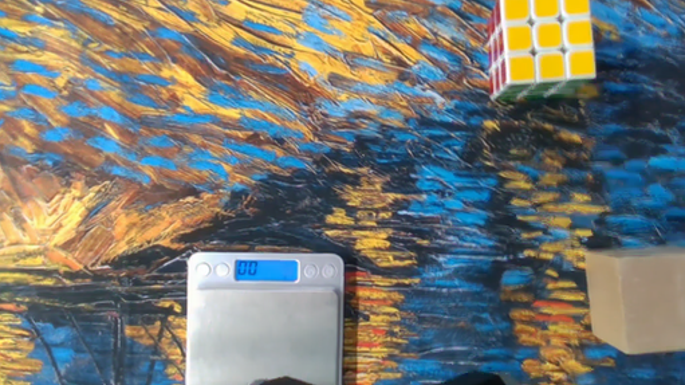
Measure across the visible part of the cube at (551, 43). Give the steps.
Actual span ≈ 6.7 cm
Edge pixels: (488, 50), (593, 40)
Apparent span = sqrt((593 - 488)^2 + (50 - 40)^2) = 105 px
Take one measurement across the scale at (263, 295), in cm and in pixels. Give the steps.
Actual span ≈ 10.3 cm
Edge pixels: (187, 329), (341, 331)
Apparent span = sqrt((341 - 187)^2 + (331 - 329)^2) = 154 px
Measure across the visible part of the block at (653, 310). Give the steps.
Actual span ≈ 6.3 cm
Edge pixels: (649, 248), (657, 352)
Apparent span = sqrt((657 - 649)^2 + (352 - 248)^2) = 104 px
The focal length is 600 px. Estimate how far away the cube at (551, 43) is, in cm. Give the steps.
Distance = focal length * actual span / apparent span = 600 * 6.7 / 105 = 38.3 cm
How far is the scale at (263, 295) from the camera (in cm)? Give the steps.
Distance = focal length * actual span / apparent span = 600 * 10.3 / 154 = 40.1 cm
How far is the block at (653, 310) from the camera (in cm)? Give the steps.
Distance = focal length * actual span / apparent span = 600 * 6.3 / 104 = 36.3 cm
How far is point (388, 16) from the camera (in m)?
0.42
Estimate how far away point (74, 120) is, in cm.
41.9
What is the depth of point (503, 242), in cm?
42.6
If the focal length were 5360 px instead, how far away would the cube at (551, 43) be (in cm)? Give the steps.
Distance = focal length * actual span / apparent span = 5360 * 6.7 / 105 = 342.0 cm
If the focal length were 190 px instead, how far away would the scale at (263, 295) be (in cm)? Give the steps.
Distance = focal length * actual span / apparent span = 190 * 10.3 / 154 = 12.7 cm
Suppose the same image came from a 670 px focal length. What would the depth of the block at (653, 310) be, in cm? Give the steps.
Distance = focal length * actual span / apparent span = 670 * 6.3 / 104 = 40.6 cm
